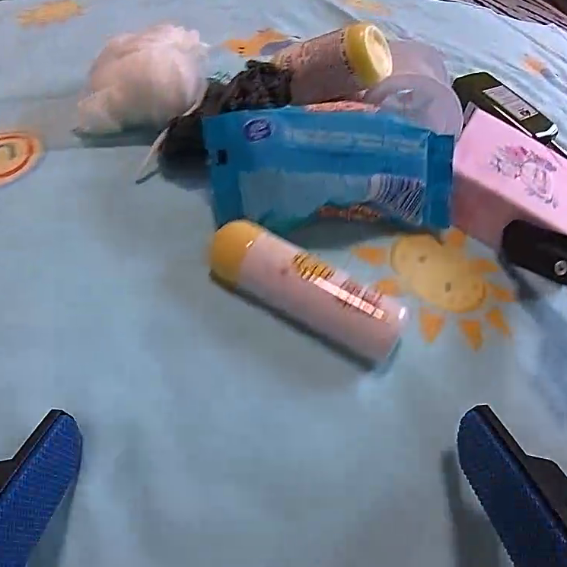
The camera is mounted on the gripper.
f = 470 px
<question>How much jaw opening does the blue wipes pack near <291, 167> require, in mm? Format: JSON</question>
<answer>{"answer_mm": 42}</answer>
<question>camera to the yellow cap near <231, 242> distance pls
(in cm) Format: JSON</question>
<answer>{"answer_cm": 14.6}</answer>
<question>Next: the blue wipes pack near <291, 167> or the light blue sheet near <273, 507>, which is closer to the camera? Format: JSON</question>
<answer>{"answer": "light blue sheet"}</answer>
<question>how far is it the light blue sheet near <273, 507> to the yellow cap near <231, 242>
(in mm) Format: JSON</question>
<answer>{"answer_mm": 80}</answer>
